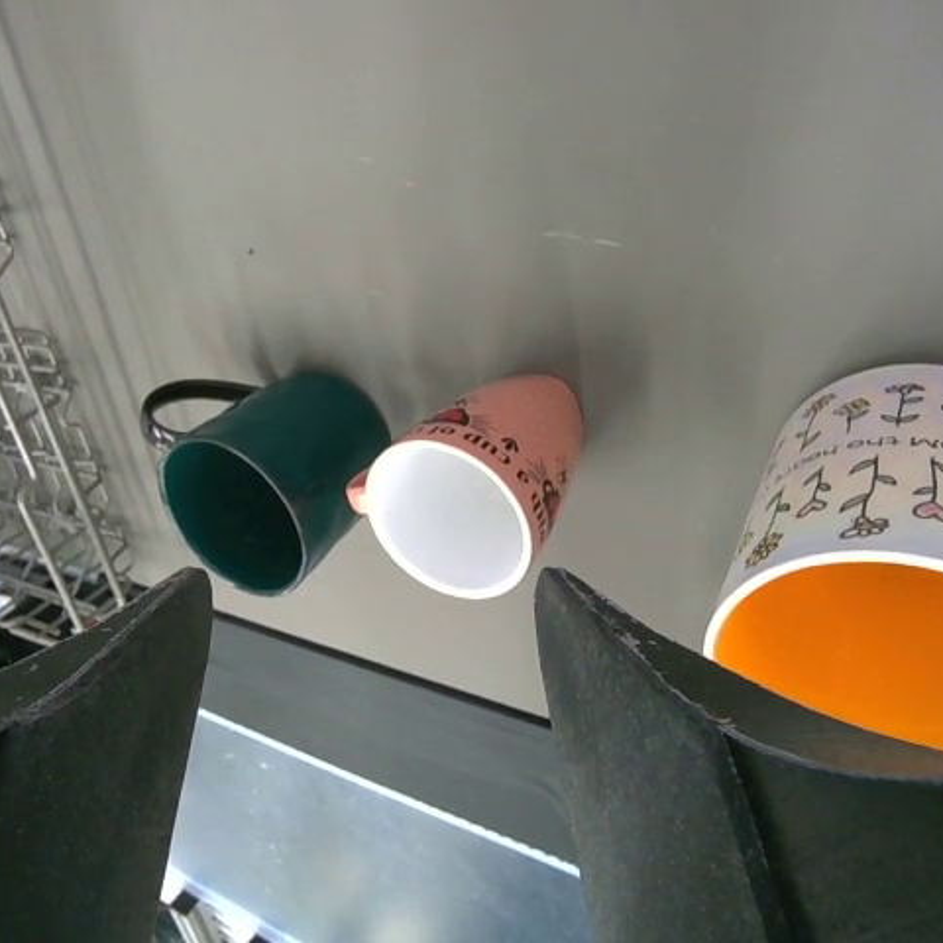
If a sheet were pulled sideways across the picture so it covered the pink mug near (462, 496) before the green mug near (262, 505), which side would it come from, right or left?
Right.
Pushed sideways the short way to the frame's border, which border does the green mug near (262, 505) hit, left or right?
Left.
